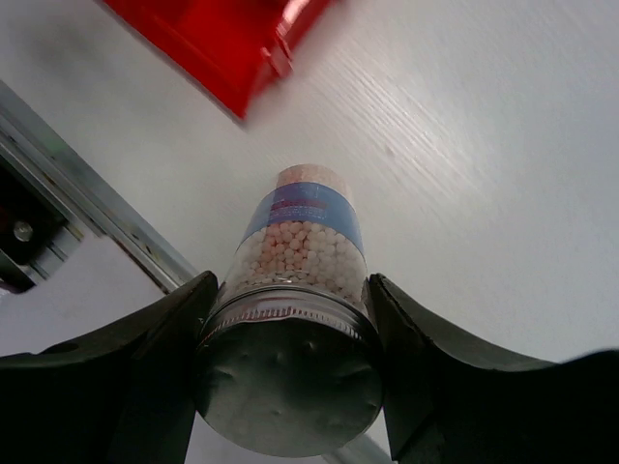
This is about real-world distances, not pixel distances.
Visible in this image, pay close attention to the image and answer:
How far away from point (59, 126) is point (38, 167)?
0.048 metres

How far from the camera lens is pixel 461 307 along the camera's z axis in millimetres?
350

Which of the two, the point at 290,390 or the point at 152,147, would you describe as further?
the point at 152,147

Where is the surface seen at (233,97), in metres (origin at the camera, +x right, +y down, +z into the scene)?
(-0.062, -0.114, 0.305)

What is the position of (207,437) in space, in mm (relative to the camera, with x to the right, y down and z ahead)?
(-107, 210, 394)

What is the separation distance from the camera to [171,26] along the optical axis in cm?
29.7

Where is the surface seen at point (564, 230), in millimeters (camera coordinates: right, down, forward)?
(224, -6, 331)

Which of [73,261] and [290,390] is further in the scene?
[73,261]

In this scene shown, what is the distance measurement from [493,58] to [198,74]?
24.6 centimetres

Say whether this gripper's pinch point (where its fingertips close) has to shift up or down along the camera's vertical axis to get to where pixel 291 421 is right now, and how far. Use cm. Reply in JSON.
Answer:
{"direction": "down", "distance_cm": 3.6}

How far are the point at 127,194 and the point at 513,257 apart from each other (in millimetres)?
367

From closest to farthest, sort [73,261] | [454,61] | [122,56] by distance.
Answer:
[454,61], [122,56], [73,261]

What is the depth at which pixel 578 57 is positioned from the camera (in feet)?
1.012

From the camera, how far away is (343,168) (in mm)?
343

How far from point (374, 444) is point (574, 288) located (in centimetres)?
24.2

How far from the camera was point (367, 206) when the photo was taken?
345mm

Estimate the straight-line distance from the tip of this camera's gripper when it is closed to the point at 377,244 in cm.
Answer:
21.2

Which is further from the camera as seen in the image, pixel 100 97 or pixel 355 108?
pixel 100 97

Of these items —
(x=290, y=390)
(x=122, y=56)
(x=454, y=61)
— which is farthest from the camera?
(x=122, y=56)

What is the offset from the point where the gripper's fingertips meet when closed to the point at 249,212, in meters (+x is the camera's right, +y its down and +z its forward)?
(-0.051, -0.041, 0.208)

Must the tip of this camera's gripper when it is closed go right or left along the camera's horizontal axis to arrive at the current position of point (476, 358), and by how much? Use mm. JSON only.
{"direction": "right", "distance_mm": 36}

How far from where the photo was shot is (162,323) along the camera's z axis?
0.093 m

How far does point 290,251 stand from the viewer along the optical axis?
0.128m

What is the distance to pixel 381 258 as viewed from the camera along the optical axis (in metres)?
0.351

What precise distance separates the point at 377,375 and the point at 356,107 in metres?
0.279

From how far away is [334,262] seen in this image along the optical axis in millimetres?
127

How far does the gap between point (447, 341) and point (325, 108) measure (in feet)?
0.952
